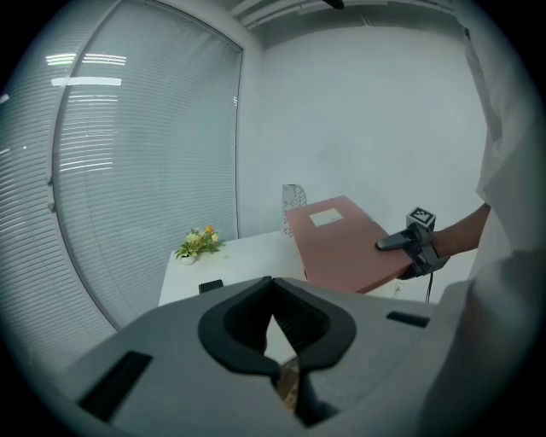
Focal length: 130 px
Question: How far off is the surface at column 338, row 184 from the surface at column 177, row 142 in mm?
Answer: 1069

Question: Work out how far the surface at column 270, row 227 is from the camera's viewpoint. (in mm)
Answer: 1212

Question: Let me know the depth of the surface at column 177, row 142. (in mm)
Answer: 571

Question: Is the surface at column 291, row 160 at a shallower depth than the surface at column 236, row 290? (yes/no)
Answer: no

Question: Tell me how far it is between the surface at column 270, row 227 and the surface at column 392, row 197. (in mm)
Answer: 1001

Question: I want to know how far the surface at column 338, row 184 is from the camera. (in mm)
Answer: 852

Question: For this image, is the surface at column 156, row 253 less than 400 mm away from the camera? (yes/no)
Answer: no

